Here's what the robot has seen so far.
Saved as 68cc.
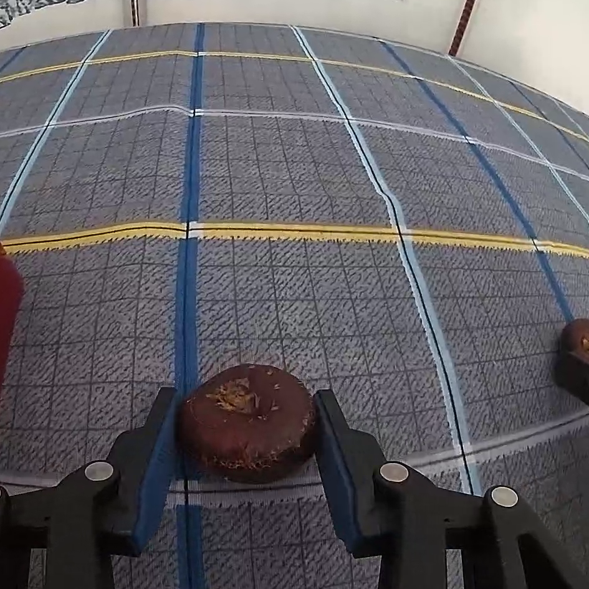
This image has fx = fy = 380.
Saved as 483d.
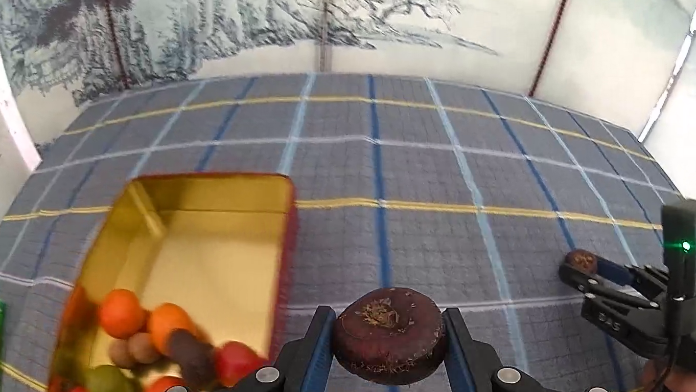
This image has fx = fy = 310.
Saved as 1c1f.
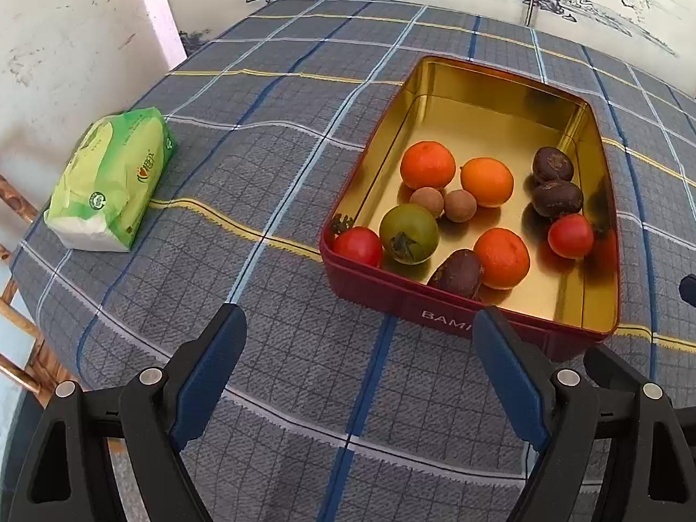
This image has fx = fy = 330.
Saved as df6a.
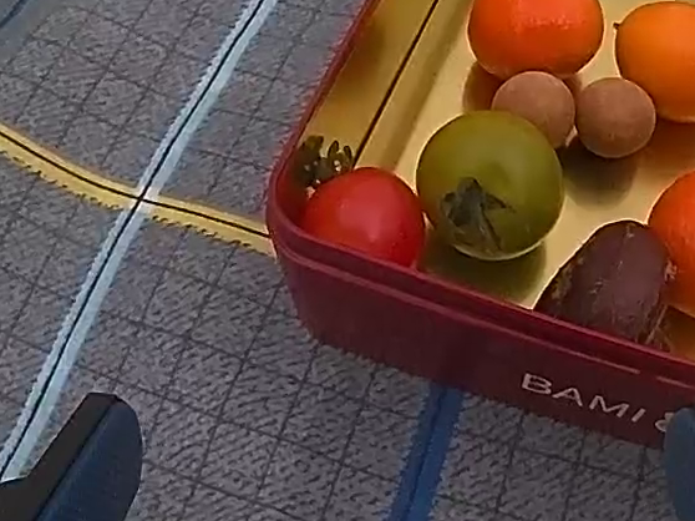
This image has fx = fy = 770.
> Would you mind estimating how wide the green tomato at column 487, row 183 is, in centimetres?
3.5cm
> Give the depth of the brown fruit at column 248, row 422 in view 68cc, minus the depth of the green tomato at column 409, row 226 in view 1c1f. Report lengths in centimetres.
-9.5cm
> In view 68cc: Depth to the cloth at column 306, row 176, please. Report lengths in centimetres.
19.7cm
